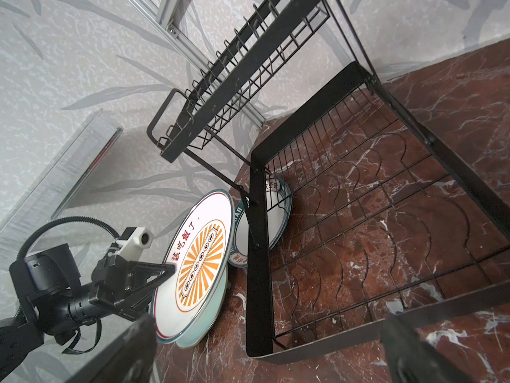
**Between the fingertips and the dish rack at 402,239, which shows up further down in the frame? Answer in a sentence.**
The fingertips are further down in the frame.

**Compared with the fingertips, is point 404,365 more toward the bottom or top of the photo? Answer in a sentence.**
Point 404,365 is nearer the bottom of the photo than the fingertips.

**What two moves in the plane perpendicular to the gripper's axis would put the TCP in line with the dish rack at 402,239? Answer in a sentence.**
In the tool frame, pointing the fingers straight at the dish rack at 402,239 calls for a shift of 167 mm right and 83 mm down.

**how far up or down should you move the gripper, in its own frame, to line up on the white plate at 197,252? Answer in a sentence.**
For the arm to point straight at the white plate at 197,252, its up/down shift in the gripper frame is 139 mm down.

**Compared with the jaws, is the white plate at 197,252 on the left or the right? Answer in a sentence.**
Relative to my fingers, the white plate at 197,252 is on my left.

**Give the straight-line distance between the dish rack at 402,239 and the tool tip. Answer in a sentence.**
From the end effector fingertips to the dish rack it is 250 mm.

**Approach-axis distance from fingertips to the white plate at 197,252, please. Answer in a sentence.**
The axial distance from the jaws to the white plate at 197,252 is 210 mm.

